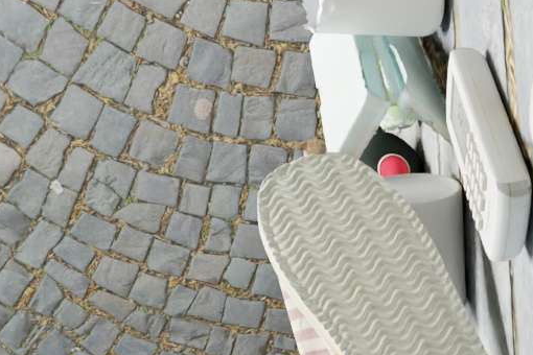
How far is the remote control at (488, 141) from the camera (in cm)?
57.1
